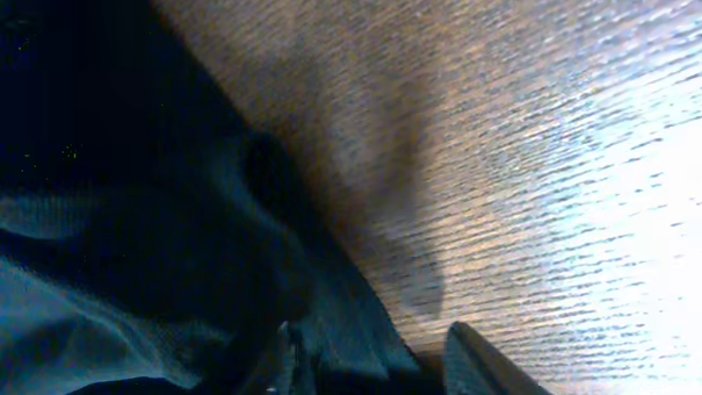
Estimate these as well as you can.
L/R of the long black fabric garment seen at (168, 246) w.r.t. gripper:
left
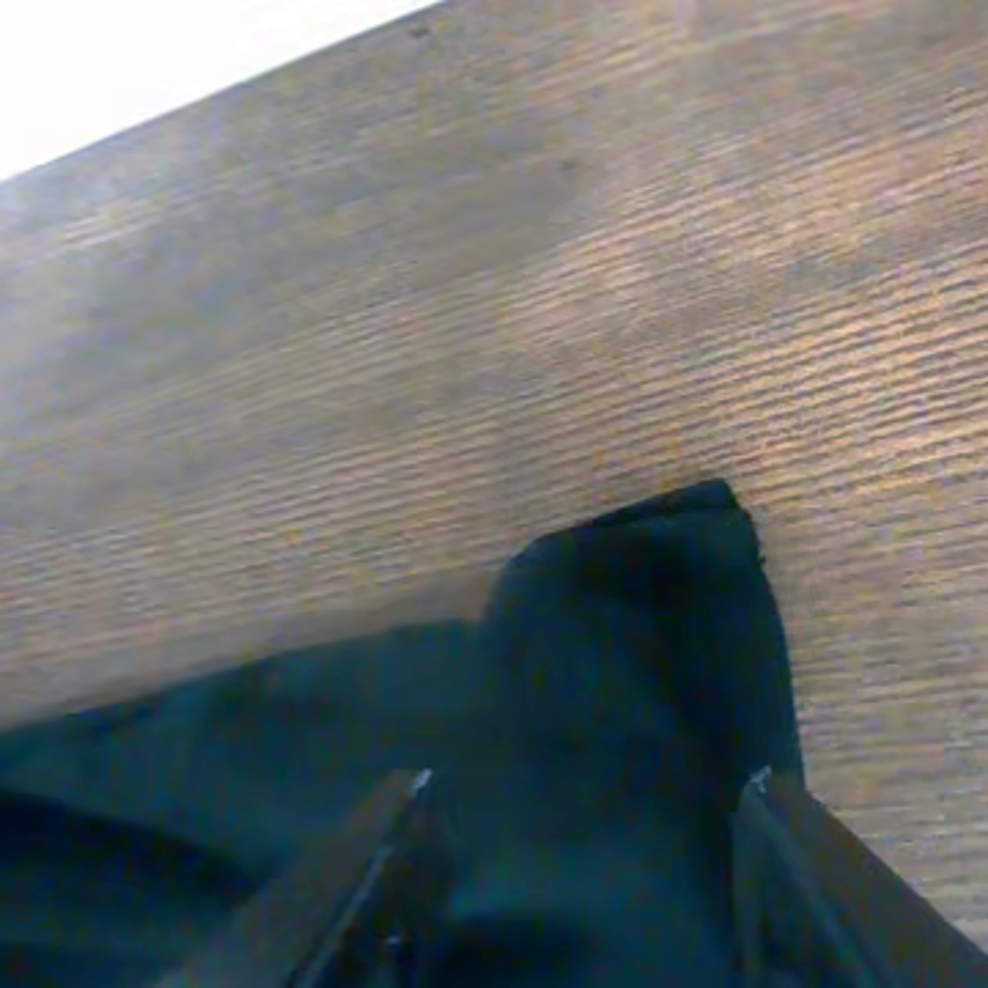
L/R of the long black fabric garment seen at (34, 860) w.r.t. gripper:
left
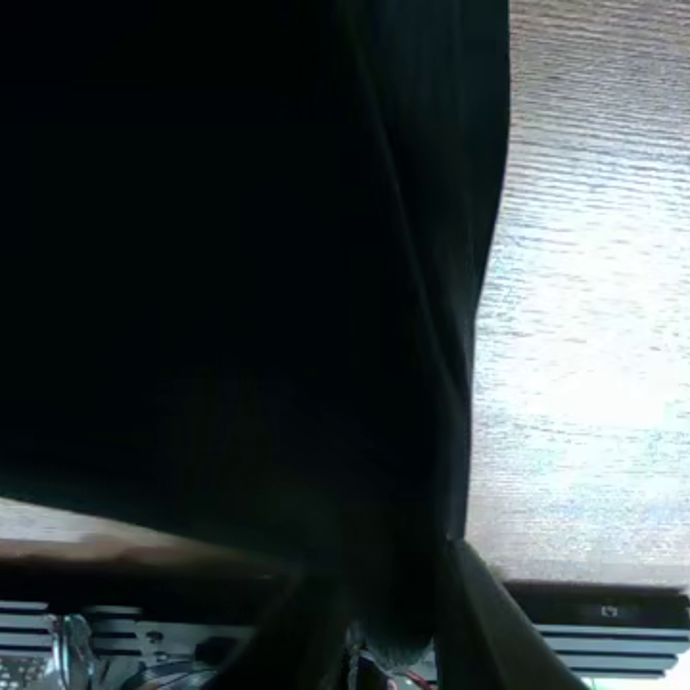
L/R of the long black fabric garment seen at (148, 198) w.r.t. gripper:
left
